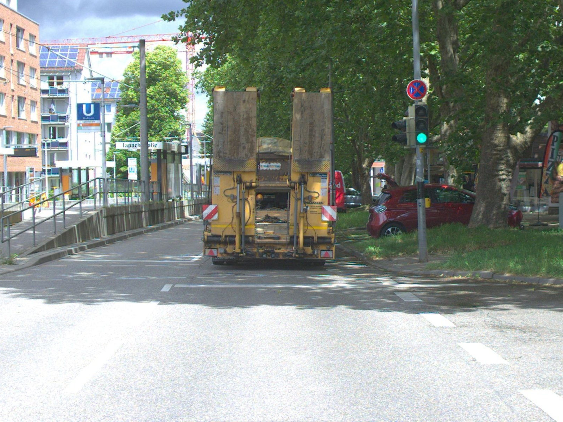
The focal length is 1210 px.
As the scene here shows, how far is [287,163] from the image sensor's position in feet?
111

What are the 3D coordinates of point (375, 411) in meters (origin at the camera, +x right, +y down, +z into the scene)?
(0.65, 1.37, 8.28)

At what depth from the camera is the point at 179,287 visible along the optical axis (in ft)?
62.6

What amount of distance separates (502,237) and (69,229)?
10.8 meters

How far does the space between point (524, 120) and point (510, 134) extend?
239 centimetres

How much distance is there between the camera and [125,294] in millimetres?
17617

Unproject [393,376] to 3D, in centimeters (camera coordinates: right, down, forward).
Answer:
(93, 137, 1003)

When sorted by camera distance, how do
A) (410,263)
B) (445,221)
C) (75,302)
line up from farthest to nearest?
1. (445,221)
2. (410,263)
3. (75,302)

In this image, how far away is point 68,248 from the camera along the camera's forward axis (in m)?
27.9

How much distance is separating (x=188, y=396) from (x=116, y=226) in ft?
90.5

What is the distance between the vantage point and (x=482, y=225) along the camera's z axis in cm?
2840

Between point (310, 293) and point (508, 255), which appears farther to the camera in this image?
point (508, 255)

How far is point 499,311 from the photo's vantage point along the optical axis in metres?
15.4

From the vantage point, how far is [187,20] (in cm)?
2944

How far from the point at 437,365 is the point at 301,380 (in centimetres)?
152

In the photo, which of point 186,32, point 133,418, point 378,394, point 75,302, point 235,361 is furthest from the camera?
point 186,32

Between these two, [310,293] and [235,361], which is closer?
[235,361]

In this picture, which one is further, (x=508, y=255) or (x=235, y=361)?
(x=508, y=255)

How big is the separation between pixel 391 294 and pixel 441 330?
4570 millimetres

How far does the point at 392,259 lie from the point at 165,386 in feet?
56.0

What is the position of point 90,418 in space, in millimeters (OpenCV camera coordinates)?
(-1287, 1388, 8111)

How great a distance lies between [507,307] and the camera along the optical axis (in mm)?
15862

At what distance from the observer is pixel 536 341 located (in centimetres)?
1224
